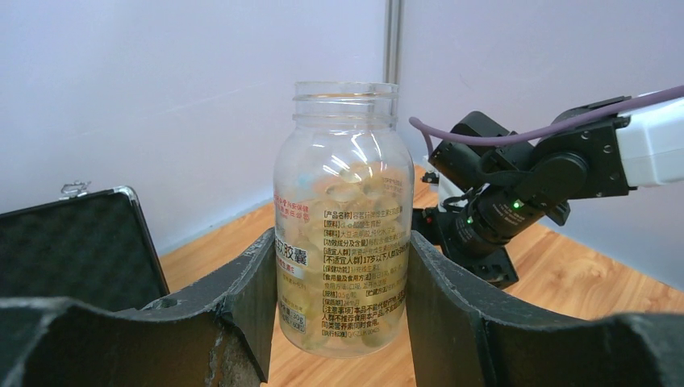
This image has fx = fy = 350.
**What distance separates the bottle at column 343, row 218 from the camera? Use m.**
0.105 m.

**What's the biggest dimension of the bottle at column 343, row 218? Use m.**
0.088 m.

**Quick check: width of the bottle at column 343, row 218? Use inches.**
1.8 in.

